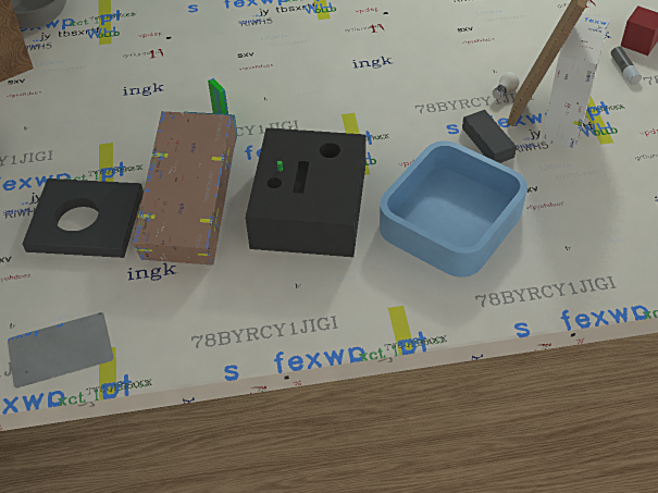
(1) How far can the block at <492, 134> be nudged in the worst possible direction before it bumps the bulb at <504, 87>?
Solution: ~3 cm.
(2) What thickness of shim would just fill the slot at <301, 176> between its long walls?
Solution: ~1 cm.
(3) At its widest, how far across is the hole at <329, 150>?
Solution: ~2 cm.
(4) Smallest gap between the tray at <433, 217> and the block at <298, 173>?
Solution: ~2 cm.
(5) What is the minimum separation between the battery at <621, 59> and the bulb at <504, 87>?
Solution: ~12 cm.
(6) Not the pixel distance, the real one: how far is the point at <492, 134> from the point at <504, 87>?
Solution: ~8 cm.
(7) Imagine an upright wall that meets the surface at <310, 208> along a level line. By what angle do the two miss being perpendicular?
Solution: ~0°.
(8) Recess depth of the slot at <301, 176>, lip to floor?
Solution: ~1 cm.
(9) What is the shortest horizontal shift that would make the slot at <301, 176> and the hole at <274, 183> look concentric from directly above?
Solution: ~3 cm.
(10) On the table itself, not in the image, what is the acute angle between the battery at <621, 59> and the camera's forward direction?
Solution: ~12°.
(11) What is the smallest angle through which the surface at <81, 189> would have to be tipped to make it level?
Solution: ~0°.
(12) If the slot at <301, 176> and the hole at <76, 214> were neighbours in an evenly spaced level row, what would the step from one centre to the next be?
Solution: ~22 cm.
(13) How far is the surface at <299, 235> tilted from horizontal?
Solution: ~90°.
